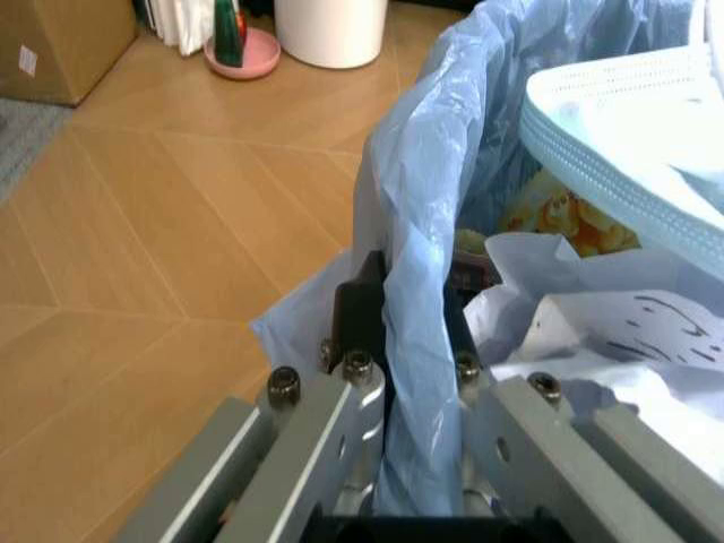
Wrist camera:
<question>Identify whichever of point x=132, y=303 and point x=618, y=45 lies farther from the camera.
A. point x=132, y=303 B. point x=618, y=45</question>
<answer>A</answer>
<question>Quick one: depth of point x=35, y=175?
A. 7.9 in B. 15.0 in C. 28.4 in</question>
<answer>C</answer>
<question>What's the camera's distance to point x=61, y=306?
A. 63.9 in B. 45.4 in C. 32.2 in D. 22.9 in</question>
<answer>D</answer>
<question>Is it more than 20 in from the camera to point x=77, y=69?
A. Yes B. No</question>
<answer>A</answer>
